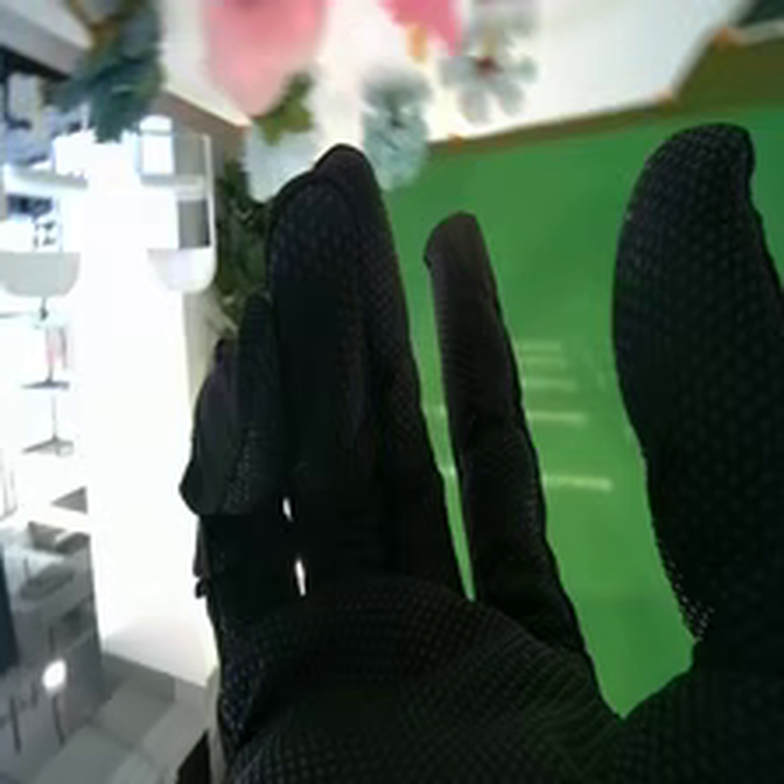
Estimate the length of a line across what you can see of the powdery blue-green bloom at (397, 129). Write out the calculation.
Physical size ≈ 3.8 cm
Opposite edges: (365, 129), (425, 129)
Apparent size = 425 − 365 = 60 px
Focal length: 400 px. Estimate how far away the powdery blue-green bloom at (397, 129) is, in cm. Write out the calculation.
Depth = focal length × physical size ÷ apparent size = 400 × 3.8 ÷ 60 = 25.3 cm
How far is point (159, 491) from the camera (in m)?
2.634
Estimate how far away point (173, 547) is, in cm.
264.8
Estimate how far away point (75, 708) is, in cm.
284.9
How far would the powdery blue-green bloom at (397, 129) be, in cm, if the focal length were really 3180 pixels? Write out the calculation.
Depth = focal length × physical size ÷ apparent size = 3180 × 3.8 ÷ 60 = 201.4 cm
